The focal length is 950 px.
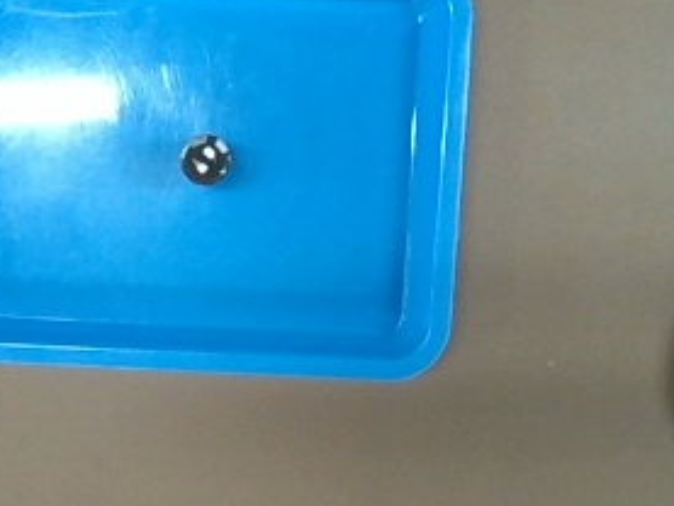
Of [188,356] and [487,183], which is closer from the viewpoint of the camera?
[188,356]

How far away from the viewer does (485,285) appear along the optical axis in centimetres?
64.5

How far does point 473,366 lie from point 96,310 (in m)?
0.253

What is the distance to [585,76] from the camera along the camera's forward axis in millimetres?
643

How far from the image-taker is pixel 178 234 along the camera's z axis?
608 mm

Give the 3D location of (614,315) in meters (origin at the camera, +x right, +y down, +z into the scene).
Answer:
(0.180, 0.041, 0.661)

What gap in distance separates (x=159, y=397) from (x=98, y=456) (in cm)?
5.7

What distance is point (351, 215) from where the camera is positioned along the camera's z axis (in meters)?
0.626

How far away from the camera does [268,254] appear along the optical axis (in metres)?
0.619

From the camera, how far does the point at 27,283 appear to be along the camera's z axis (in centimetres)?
59.4

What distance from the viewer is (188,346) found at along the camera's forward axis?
23.40 inches

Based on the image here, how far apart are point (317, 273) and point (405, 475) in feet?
0.491

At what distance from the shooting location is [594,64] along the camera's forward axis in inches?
25.33

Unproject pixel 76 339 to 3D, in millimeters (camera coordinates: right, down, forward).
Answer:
(-166, 55, 584)

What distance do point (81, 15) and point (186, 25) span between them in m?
0.067

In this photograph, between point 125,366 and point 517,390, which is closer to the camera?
point 125,366

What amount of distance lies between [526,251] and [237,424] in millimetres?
222

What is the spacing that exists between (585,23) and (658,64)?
0.182 ft

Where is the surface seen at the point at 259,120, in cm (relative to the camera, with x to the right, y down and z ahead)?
(-5.2, -8.6, 61.0)

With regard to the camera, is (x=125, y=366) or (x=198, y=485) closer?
(x=125, y=366)

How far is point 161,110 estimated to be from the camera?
1.964 ft
